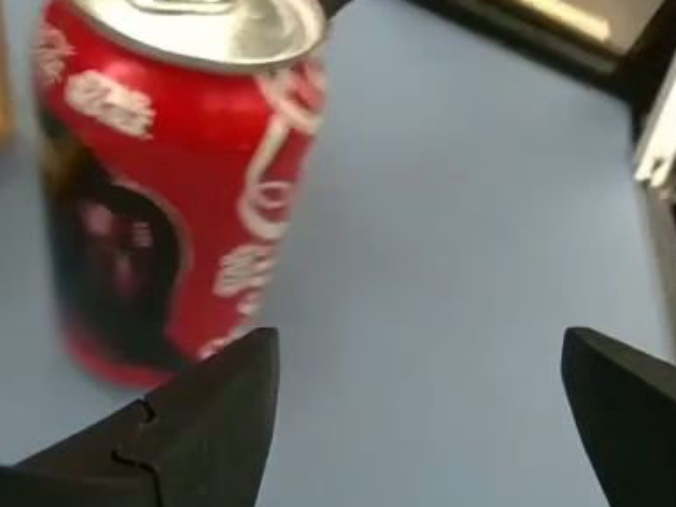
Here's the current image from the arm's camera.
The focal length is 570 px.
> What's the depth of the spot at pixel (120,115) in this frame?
Approximately 0.121 m
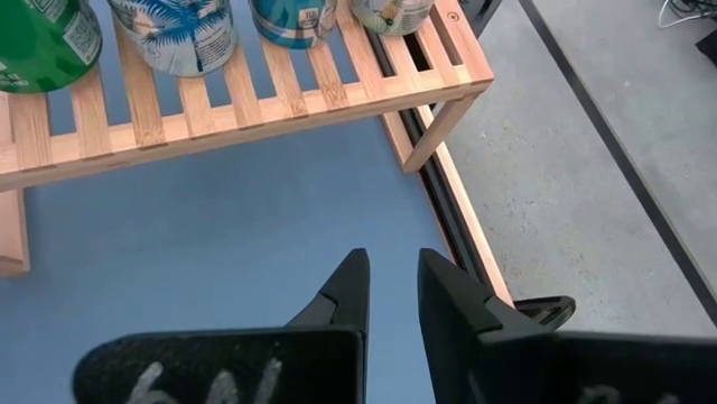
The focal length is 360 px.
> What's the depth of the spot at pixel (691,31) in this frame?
Approximately 1.969 m
